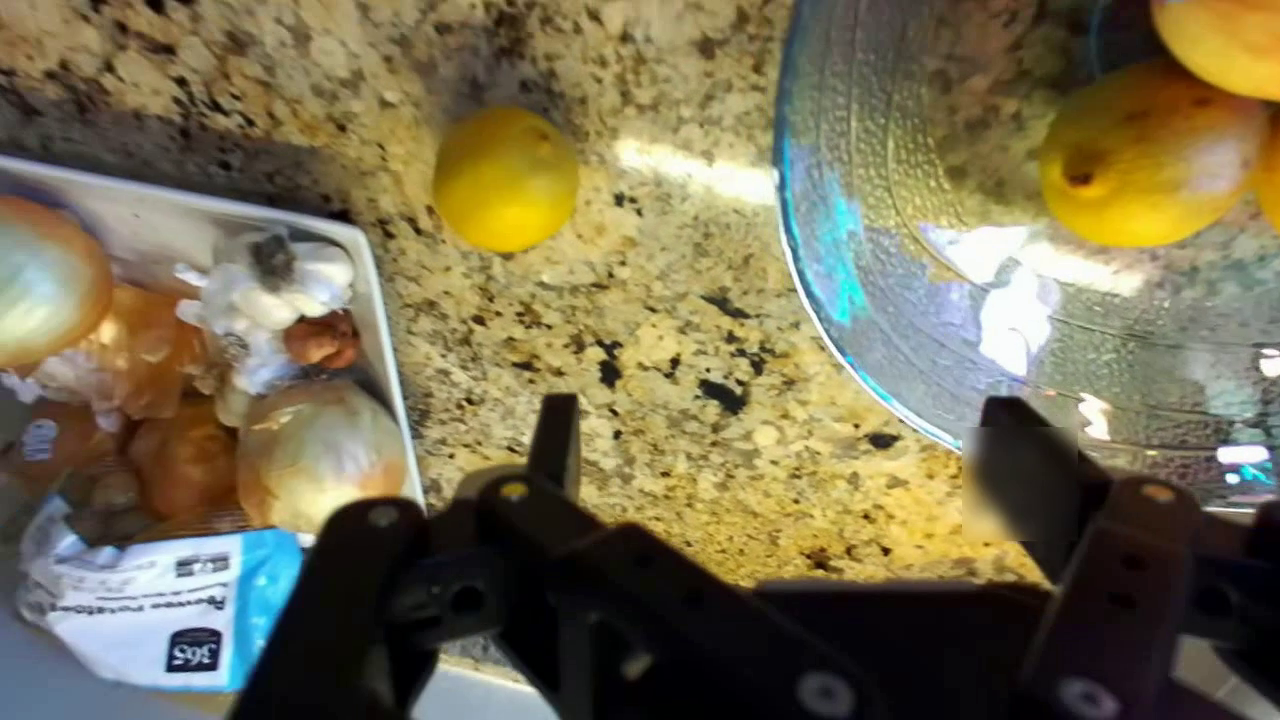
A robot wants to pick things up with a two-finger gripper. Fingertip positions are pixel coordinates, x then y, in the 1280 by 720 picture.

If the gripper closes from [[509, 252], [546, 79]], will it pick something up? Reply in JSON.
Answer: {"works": true}

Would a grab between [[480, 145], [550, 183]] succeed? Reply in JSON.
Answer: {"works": false, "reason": "too_narrow"}

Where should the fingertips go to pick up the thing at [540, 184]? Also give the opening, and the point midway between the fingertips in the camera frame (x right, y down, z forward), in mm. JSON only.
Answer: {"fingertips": [[428, 113], [593, 222]], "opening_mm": 79, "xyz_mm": [-55, -81, 307]}

